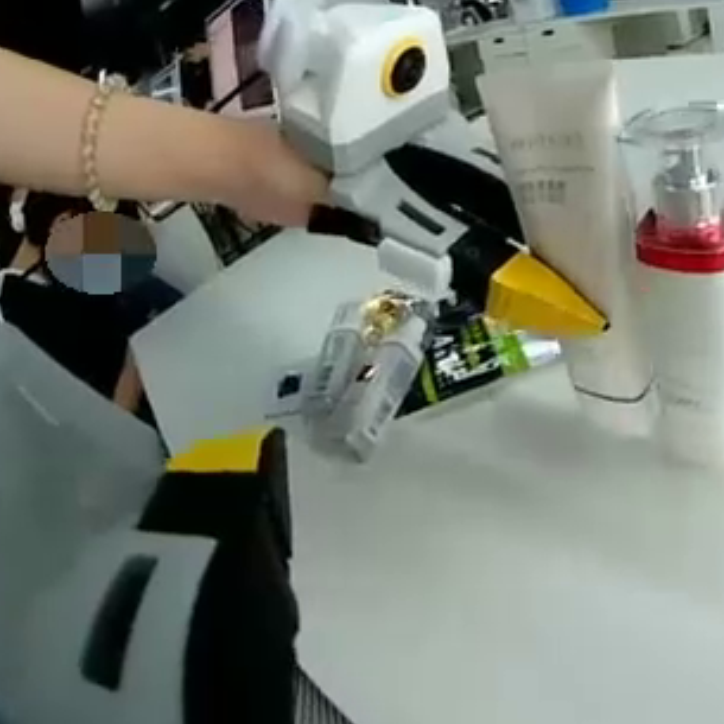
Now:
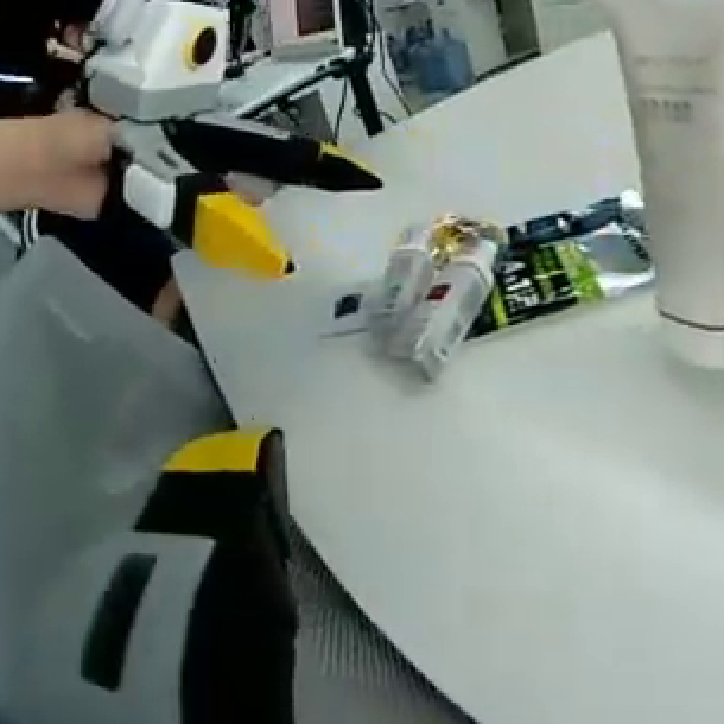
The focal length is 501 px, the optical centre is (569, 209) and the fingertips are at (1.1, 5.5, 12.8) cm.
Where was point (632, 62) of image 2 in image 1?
[508, 146]
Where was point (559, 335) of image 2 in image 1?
[488, 409]
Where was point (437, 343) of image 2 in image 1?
[367, 423]
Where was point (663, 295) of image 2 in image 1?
[573, 370]
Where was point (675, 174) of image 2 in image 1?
[559, 255]
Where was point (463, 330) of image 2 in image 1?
[393, 408]
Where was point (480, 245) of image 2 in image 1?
[409, 322]
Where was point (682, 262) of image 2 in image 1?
[582, 339]
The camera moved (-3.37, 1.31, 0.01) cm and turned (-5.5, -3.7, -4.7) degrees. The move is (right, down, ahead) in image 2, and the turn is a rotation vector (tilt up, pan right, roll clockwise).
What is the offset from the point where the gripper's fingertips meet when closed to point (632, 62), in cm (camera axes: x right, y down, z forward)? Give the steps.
Same point in image 1: (508, 146)
Lens distortion: small
Without the rotation = (508, 146) rotated by (5.5, 3.7, 4.7) degrees = (547, 93)
Shift in x = 547 - 632 = -85 px
Pixels from centre = 547 - 569 = -22 px
Depth = (focal length * move right - pixels from centre * move ahead) / shift = (501 * (-3.37) - (-22) * 0.01) / (-85) = (-1688.37 - (-0.22)) / (-85) = -1688.15 / (-85) = 19.9 cm
Right of the camera ~ 2.6 cm
Down from the camera ~ -6.1 cm
From the fingertips = (right, down, depth) - fingertips = (2.6, -6.1, 19.9) - (1.1, 5.5, 12.8) = (1.5, -11.6, 7.1) cm
Would closing now pinch that exact spot? no
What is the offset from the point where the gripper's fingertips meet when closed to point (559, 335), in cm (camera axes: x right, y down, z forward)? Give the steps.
Same point in image 1: (488, 409)
Lens distortion: too large to triangulate
Depth by eye ~ 29.4 cm
Right of the camera ~ -0.6 cm
Down from the camera ~ 7.6 cm
From the fingertips = (right, down, depth) - fingertips = (-0.6, 7.6, 29.4) - (1.1, 5.5, 12.8) = (-1.7, 2.1, 16.6) cm
Would closing now pinch that exact spot? no
